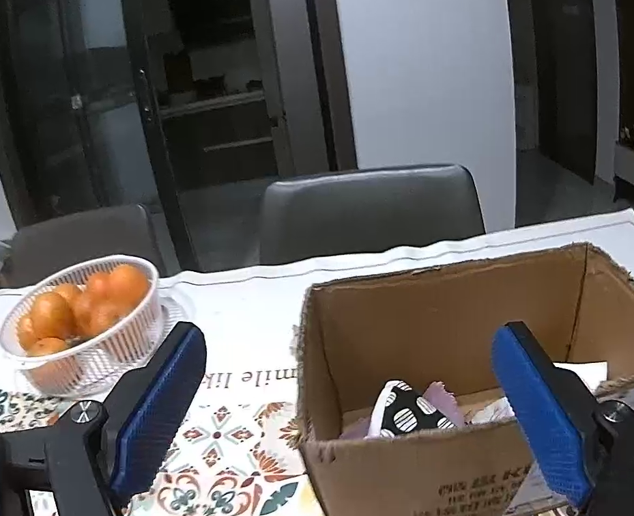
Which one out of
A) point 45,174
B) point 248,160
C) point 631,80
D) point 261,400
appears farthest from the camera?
point 248,160

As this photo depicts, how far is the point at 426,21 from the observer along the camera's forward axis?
3.879 ft

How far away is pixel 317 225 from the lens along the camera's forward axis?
69.5 cm

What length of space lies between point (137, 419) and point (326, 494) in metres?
0.165

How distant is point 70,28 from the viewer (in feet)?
4.264

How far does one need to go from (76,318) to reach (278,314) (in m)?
0.284

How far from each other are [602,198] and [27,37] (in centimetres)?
332.4

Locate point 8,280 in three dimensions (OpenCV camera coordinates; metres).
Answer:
(-1.284, 0.130, 1.401)

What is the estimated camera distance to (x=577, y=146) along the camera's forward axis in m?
2.594

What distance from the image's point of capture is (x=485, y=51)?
1.216 m

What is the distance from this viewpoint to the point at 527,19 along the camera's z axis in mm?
2787

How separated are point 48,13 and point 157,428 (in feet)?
6.257

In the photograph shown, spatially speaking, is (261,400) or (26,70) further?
(26,70)

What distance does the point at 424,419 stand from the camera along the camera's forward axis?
29.0cm

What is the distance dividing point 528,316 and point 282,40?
1.408m

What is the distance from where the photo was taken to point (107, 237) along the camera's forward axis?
0.718 meters

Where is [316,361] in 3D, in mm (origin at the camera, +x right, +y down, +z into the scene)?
(-1, 73, 288)

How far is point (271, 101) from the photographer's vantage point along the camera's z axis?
1597 mm

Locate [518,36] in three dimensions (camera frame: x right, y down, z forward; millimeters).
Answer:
(1694, -1849, 2896)

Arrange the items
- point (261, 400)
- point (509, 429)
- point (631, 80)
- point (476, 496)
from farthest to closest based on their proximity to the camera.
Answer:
point (631, 80) > point (261, 400) > point (476, 496) > point (509, 429)

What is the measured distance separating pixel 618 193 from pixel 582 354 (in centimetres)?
251.9

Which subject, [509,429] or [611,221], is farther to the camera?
[611,221]

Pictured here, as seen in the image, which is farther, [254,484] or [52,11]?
[52,11]
